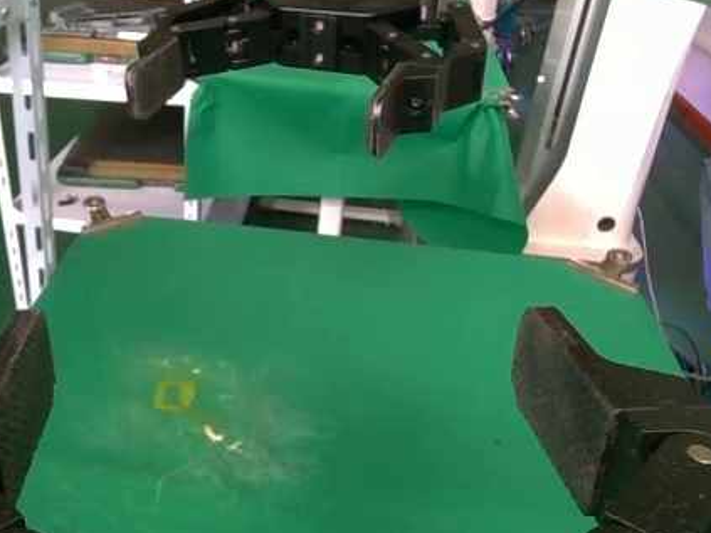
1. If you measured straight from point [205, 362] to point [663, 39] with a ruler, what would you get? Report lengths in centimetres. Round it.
160 centimetres
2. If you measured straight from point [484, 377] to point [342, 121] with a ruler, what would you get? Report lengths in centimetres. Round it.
79 centimetres
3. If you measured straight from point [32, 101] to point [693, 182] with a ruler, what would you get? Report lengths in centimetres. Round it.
306 centimetres
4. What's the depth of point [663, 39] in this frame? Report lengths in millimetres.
1846 millimetres
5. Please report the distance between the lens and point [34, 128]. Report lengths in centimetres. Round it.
60 centimetres
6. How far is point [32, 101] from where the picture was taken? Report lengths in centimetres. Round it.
59 centimetres
